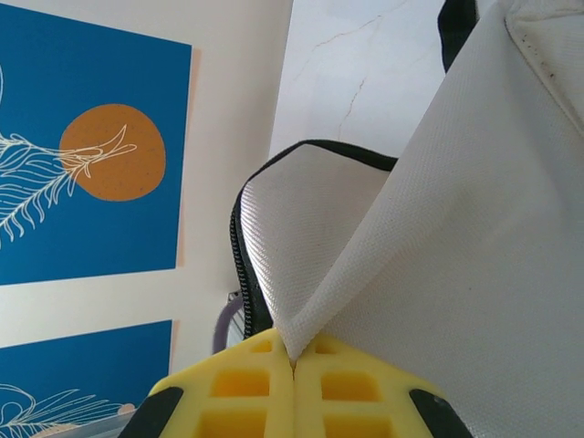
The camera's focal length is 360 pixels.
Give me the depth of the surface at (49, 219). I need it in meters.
0.573
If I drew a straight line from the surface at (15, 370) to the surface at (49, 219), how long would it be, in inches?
11.7
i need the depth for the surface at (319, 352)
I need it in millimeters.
78
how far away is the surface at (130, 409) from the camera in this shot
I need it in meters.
0.797
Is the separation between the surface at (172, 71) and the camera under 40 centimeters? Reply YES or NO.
NO.
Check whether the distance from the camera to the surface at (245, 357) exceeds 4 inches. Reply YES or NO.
NO.
